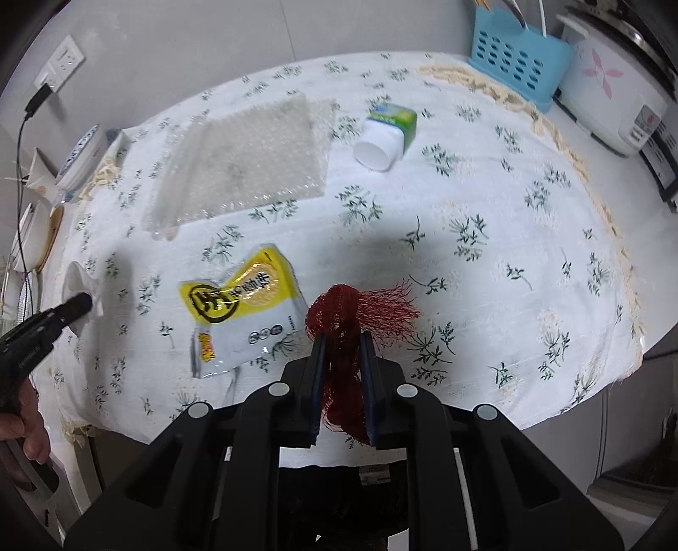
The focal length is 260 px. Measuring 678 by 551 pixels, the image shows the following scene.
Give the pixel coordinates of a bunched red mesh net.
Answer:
[356, 307]

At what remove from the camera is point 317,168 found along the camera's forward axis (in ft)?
0.789

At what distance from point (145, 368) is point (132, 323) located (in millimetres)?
54

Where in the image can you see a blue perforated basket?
[519,55]

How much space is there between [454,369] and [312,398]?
0.445 feet

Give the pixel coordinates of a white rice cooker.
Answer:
(615,89)

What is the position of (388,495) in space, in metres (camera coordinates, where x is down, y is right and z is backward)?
(0.434, 0.086, -0.376)

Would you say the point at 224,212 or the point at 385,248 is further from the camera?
the point at 224,212

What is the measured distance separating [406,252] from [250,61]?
1.421ft

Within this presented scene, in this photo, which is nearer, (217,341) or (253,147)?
(217,341)

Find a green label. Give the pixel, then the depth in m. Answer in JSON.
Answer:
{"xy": [408, 121], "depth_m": 0.204}

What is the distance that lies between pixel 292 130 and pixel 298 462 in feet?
1.080

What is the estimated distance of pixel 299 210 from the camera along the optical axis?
0.226m

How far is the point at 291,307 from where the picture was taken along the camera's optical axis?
184 millimetres

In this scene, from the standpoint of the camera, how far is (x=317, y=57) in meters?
0.335

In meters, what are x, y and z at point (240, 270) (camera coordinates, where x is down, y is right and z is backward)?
(-0.005, -0.083, -0.196)

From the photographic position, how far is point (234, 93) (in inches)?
12.79

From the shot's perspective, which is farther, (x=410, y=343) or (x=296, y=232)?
(x=296, y=232)

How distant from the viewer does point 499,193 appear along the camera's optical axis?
0.699 ft

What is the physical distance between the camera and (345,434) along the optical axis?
0.159 m

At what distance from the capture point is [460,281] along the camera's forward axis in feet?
0.622
